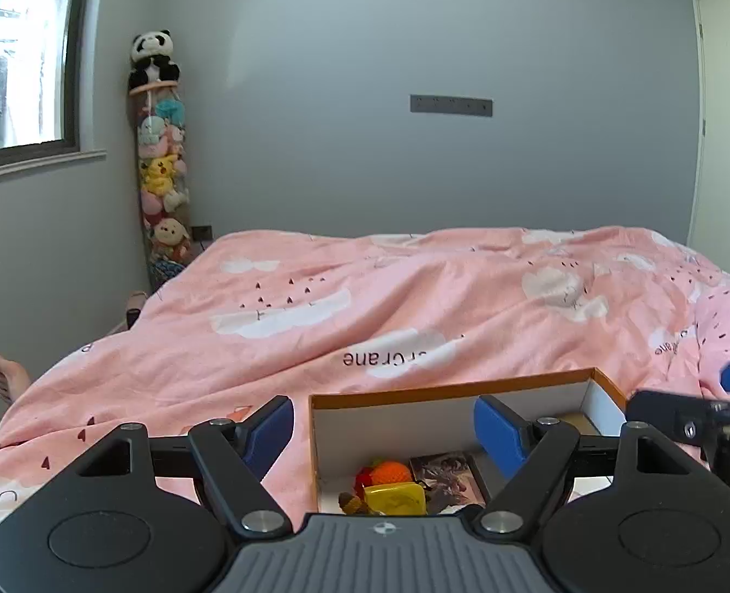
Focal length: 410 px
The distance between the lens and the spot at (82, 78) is 132 cm.
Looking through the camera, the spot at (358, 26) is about 173 cm away.
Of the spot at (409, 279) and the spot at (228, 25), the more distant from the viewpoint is the spot at (228, 25).
